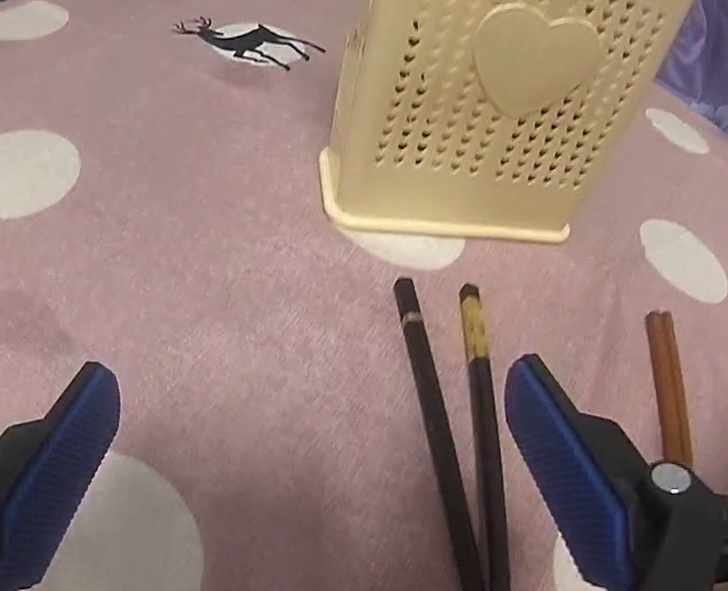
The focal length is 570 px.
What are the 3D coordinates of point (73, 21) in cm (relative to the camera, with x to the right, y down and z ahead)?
(-21.7, -20.1, 34.5)

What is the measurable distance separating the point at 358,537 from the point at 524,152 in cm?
17.5

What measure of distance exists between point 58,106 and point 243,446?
0.746 feet

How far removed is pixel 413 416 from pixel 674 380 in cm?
13.2

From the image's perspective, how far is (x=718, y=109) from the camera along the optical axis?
2.716 ft

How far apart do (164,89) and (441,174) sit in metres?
0.18

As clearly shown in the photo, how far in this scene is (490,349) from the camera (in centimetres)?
23.1

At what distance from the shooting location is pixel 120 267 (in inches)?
8.46

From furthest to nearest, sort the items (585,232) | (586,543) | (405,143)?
(585,232) → (405,143) → (586,543)

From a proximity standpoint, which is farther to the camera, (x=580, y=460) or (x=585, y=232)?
(x=585, y=232)

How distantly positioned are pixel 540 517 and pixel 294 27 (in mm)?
380

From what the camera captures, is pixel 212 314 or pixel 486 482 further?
pixel 212 314

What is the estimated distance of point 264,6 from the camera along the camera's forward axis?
16.52 inches

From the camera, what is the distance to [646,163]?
1.240 ft

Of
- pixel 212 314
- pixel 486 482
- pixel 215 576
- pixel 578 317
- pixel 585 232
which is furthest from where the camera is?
pixel 585 232

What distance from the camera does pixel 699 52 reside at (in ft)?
2.67

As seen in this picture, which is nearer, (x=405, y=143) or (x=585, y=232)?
(x=405, y=143)

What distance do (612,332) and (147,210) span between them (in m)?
0.23

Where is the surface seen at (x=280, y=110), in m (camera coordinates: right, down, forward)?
(-0.048, -0.107, 0.314)

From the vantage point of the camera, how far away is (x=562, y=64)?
20.3cm

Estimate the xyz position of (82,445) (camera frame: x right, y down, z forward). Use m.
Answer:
(-0.050, 0.029, 0.091)

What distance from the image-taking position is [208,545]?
0.15 m

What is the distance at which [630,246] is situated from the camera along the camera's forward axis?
30.3 centimetres
